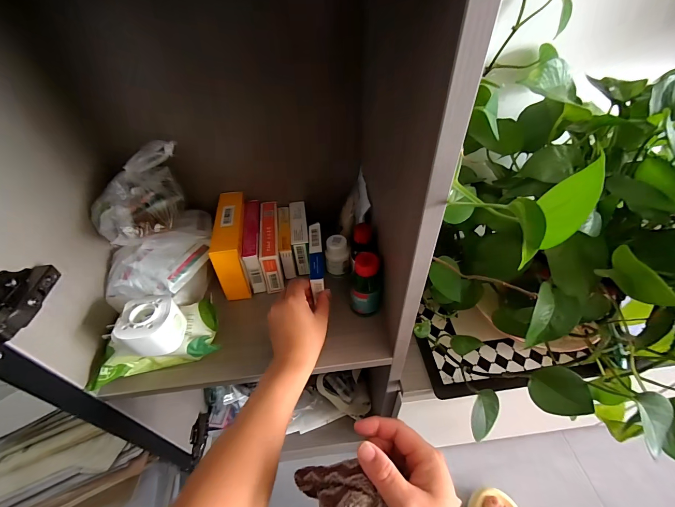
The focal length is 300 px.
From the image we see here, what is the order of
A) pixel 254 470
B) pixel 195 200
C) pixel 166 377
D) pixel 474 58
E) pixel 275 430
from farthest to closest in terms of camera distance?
pixel 195 200
pixel 166 377
pixel 275 430
pixel 254 470
pixel 474 58

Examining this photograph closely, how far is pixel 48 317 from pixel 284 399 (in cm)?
25.9

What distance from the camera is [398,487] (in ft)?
0.736

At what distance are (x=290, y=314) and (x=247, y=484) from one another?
15.4 cm

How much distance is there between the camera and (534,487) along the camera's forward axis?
65.1 centimetres

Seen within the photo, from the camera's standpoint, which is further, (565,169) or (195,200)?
(195,200)

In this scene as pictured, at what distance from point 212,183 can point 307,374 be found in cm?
34.2

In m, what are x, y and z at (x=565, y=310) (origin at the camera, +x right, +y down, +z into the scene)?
(0.207, 0.052, 0.271)

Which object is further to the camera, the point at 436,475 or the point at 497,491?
the point at 497,491

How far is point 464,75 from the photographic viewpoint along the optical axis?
156 millimetres

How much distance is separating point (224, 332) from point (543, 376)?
1.326ft

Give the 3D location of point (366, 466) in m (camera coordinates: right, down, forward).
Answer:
(0.023, 0.170, 0.238)

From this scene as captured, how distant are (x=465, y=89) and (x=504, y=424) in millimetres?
819

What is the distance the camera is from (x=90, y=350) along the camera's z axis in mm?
362

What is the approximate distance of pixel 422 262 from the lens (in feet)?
0.846

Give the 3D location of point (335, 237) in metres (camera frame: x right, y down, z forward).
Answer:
(-0.004, -0.025, 0.451)

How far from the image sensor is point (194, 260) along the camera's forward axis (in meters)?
0.410

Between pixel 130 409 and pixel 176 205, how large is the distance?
0.300m

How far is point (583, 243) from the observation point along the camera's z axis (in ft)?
0.935

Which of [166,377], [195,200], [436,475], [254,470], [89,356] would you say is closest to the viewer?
[436,475]

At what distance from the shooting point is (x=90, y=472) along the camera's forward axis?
1.868 feet

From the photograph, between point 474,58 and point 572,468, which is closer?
point 474,58

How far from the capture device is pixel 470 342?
1.217 feet
